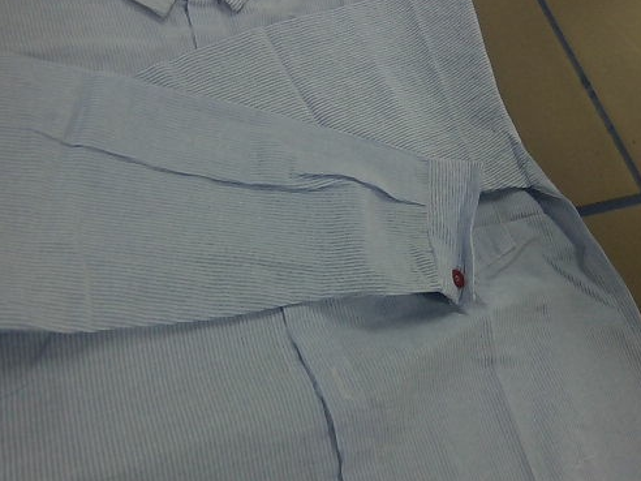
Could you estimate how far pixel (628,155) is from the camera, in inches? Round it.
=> 22 inches, roughly.
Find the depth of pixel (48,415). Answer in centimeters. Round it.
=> Its depth is about 31 centimeters.
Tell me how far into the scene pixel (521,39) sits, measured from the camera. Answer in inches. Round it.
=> It's roughly 23 inches from the lens.
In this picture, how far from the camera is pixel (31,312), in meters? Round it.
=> The depth is 0.33 meters.
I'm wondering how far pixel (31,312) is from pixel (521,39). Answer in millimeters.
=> Estimated: 487 millimeters.
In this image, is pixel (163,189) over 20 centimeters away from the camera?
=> Yes.
